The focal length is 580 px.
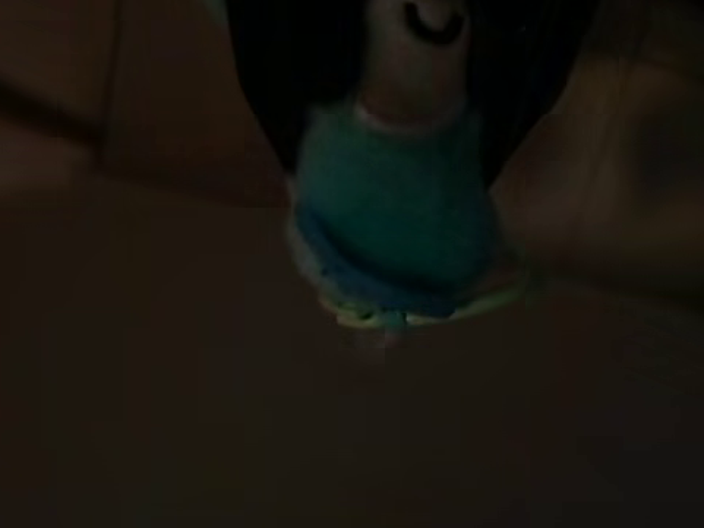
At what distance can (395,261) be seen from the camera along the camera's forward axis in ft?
0.242

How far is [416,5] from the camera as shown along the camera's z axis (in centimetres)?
6.3

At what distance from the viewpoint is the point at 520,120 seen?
7.6 centimetres

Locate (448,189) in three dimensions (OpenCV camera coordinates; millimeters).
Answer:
(12, -9, 73)

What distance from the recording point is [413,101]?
2.61 inches

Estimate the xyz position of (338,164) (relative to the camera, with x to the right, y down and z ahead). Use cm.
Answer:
(-0.2, -1.2, 6.8)

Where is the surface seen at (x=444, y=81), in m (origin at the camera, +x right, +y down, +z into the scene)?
(0.010, -0.021, 0.066)

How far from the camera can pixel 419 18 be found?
0.209 feet

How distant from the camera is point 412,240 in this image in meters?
0.073

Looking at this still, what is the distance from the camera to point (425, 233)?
0.241 feet

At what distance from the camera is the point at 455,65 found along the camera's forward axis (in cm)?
6.6

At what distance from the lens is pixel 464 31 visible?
0.066 metres
